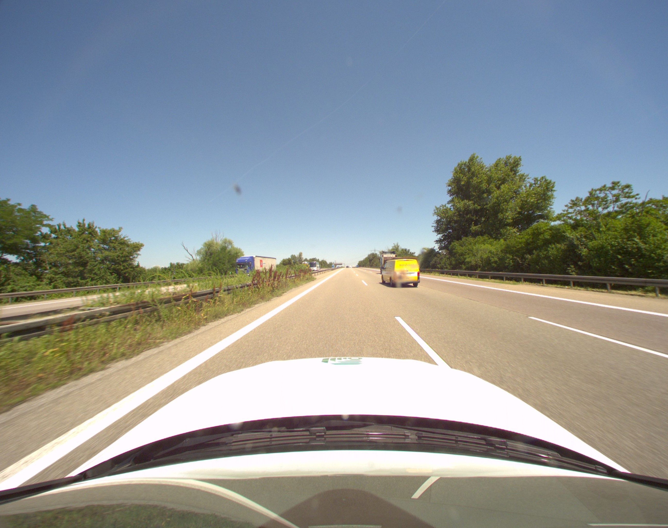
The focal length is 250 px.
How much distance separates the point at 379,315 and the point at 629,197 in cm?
2125

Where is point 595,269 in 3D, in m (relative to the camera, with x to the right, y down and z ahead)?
(15.94, 0.43, 15.51)

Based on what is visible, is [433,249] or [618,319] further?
[433,249]

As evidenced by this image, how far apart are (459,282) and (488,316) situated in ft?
47.8

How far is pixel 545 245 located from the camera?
19553 millimetres

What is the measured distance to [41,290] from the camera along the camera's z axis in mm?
20841

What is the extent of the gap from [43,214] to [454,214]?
5319cm

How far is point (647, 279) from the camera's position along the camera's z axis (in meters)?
11.3

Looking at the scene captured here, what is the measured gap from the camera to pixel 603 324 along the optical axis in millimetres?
6056

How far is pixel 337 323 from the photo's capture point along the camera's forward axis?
6523 mm

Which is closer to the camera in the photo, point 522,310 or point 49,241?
point 522,310

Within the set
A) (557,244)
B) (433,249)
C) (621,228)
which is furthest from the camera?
(433,249)

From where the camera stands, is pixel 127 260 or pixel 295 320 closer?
pixel 295 320

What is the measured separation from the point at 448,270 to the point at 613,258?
16.9m

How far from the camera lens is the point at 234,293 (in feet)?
32.8

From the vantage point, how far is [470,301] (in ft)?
33.4

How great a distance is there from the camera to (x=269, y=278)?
13834mm

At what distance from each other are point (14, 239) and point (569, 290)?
133 feet

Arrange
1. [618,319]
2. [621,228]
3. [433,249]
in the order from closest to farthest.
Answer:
[618,319]
[621,228]
[433,249]

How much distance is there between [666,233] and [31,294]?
4045 centimetres

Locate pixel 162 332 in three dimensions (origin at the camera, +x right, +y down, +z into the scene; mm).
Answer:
(-3991, 1571, 5667)

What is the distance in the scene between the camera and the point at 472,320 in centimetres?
672

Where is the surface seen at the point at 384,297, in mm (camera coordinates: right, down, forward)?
(2149, 1611, 11640)
